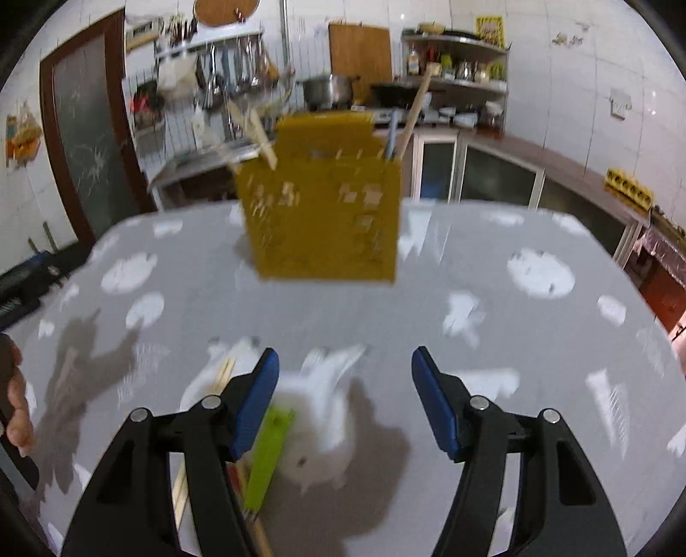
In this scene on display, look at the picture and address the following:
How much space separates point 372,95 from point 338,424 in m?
1.728

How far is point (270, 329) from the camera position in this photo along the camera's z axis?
23.8 cm

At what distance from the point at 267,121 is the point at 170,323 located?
1347 millimetres

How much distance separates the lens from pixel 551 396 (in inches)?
6.16

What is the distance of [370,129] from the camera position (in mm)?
247

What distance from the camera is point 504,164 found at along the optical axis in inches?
41.41

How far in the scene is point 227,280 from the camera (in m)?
0.292

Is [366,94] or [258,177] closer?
[258,177]

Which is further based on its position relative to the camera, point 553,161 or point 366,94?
point 366,94

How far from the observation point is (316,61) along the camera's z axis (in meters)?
1.155

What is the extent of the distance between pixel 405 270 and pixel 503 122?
72.66 inches

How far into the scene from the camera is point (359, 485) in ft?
0.434

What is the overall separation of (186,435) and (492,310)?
26.7 centimetres

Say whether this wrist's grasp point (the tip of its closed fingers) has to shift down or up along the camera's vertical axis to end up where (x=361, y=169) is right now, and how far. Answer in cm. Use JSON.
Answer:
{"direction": "up", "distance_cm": 13.0}

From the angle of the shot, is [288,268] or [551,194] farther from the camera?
[551,194]

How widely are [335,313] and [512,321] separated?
0.178 meters

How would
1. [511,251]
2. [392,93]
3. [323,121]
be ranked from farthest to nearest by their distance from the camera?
[392,93]
[511,251]
[323,121]

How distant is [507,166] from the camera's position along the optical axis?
1035 millimetres

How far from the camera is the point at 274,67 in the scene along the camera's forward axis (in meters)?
1.046

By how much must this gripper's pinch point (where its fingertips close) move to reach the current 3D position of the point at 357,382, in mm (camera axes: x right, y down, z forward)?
(10, 41, 64)

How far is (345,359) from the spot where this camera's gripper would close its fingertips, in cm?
8.5

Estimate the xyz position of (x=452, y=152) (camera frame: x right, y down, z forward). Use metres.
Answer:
(0.611, -0.728, 1.274)

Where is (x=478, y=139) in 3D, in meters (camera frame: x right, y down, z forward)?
(0.709, -0.749, 1.111)

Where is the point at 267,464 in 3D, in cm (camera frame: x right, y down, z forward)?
(-4.9, 11.8, 13.5)

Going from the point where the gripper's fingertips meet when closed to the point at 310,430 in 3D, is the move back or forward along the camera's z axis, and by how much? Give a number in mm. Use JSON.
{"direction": "forward", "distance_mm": 35}

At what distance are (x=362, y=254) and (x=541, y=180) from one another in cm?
115.0

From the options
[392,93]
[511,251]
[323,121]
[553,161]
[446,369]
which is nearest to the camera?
[446,369]
